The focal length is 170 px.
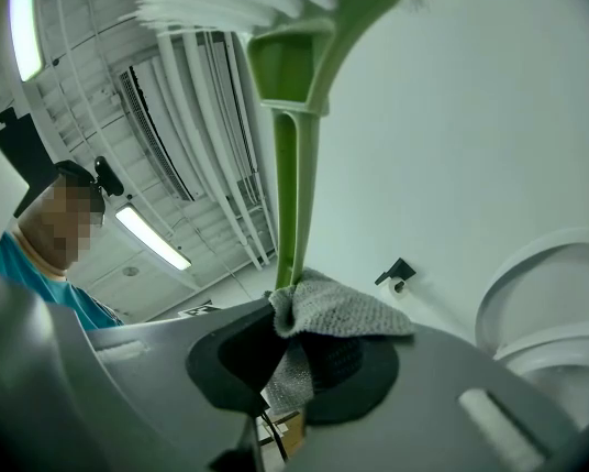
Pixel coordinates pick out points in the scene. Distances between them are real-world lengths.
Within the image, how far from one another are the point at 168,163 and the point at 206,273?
87.67 inches

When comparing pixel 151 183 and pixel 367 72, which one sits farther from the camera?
pixel 151 183

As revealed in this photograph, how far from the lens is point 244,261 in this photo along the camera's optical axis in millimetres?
3153

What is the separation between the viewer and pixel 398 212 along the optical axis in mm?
554

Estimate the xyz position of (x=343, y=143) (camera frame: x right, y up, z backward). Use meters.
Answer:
(0.197, 0.369, -0.590)

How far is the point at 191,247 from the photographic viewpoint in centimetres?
227.5

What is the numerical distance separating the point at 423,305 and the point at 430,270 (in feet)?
0.82

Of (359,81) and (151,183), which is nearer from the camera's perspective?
(359,81)

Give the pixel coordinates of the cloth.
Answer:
(332,316)

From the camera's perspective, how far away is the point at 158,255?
1.72 meters

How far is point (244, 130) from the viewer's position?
1187mm

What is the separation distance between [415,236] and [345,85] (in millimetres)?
600

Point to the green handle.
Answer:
(293, 190)

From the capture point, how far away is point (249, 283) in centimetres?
304.8

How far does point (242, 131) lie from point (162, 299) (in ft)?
10.38

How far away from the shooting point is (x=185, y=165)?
1.28 metres

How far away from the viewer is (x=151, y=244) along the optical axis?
58.64 inches

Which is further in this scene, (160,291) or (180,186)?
(160,291)

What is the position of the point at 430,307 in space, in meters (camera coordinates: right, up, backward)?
(0.629, -0.355, -0.629)
